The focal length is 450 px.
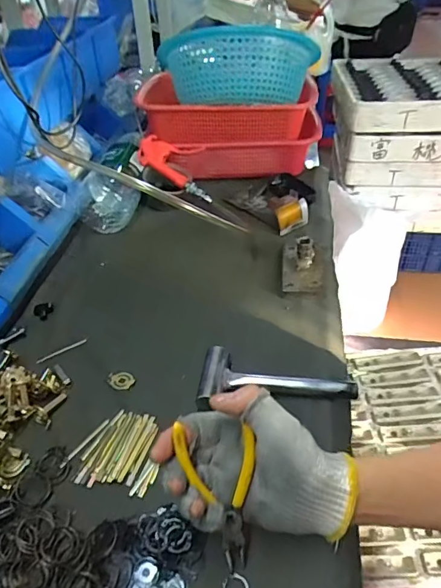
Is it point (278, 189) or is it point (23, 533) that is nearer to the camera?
point (23, 533)

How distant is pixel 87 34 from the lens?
0.913 m

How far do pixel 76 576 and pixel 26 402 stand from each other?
20.5cm

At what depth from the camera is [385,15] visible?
163.0 cm

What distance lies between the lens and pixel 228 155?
88.4 centimetres

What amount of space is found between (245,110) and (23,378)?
0.606 m

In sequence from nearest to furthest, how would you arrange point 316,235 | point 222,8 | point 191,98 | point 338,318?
point 338,318 < point 316,235 < point 191,98 < point 222,8

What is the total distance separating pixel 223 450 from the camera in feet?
1.220

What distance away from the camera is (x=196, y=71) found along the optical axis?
799 mm

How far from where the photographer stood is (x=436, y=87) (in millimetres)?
1536

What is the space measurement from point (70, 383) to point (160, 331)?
0.422 ft

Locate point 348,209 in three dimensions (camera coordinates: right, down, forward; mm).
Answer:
(380, -251, 1330)

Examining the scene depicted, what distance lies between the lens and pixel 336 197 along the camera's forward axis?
52.28 inches

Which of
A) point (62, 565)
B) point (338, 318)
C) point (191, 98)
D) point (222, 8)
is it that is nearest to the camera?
point (62, 565)

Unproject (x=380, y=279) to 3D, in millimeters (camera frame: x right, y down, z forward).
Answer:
(549, -51, 1536)

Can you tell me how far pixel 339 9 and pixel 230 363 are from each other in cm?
154.3

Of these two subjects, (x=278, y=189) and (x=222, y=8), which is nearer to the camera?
(x=278, y=189)

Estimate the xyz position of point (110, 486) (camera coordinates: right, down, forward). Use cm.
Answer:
(-11.1, 19.3, 44.9)

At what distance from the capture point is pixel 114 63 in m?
1.054

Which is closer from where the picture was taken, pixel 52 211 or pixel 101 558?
pixel 101 558

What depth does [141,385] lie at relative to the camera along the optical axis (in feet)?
1.801

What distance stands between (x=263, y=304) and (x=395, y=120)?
1.056 meters

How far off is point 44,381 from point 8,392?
4.0 centimetres
